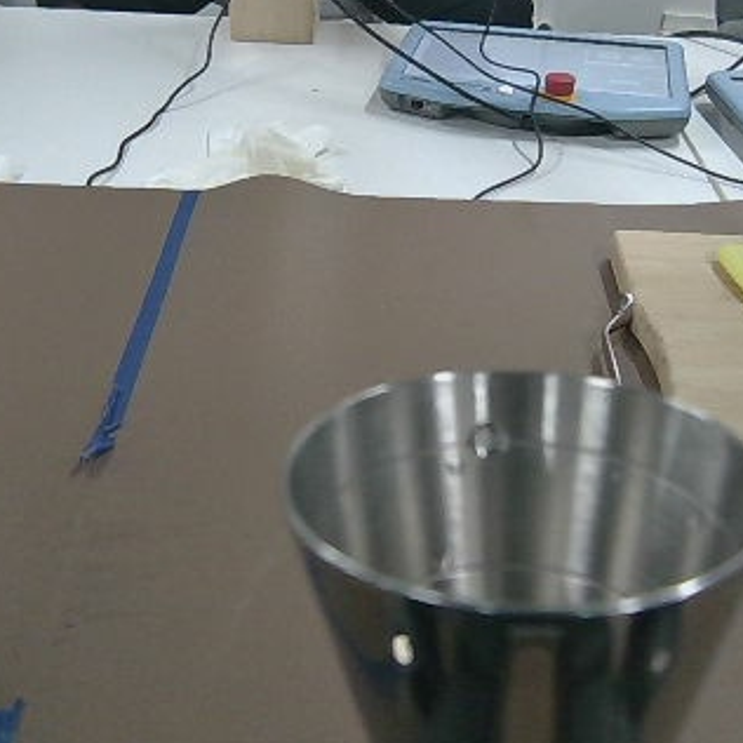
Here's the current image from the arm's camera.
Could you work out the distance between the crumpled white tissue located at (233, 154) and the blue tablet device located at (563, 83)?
around 31.9 centimetres
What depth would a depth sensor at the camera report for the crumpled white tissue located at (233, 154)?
around 88.2 centimetres
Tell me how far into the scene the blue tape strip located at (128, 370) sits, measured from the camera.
around 48.3 centimetres
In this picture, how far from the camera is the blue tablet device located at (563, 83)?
around 101.1 centimetres
